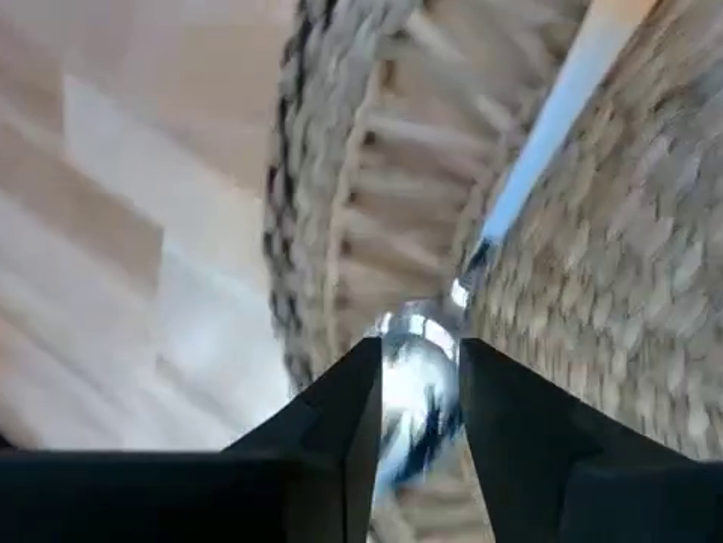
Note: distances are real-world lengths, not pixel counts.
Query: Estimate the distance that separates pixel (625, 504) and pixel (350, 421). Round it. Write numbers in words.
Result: three centimetres
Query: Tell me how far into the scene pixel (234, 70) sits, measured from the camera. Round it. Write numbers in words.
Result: fourteen centimetres
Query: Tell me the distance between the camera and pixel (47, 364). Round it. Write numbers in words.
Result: twenty-eight centimetres
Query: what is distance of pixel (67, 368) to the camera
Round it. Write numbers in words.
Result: twenty-seven centimetres
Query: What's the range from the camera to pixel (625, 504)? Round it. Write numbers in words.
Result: four centimetres
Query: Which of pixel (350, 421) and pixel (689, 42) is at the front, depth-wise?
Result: pixel (350, 421)
